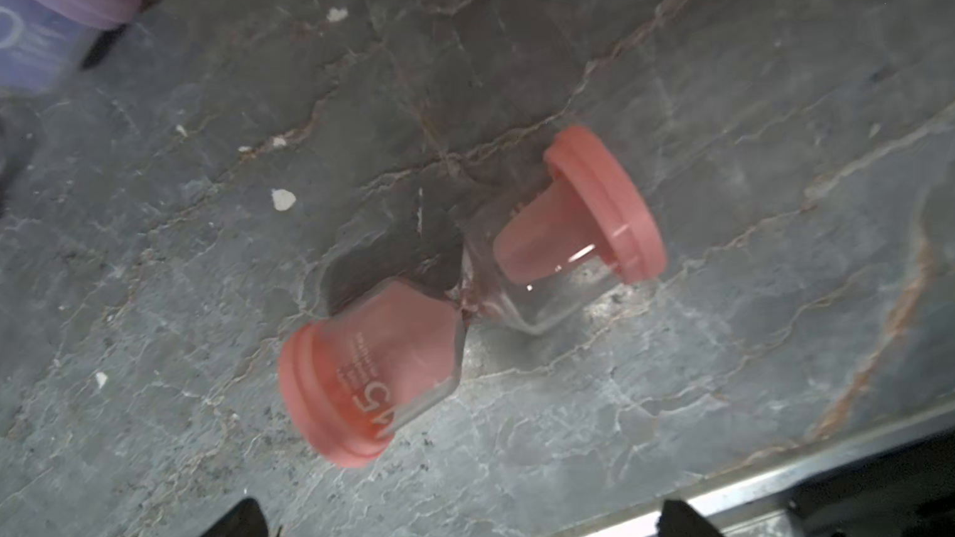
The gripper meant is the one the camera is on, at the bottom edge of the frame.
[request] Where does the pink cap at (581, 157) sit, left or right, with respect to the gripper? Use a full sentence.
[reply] Horizontally, the pink cap at (581, 157) is offset from the gripper to the right.
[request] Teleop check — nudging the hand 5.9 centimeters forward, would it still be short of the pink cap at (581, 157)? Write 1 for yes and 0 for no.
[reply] 0
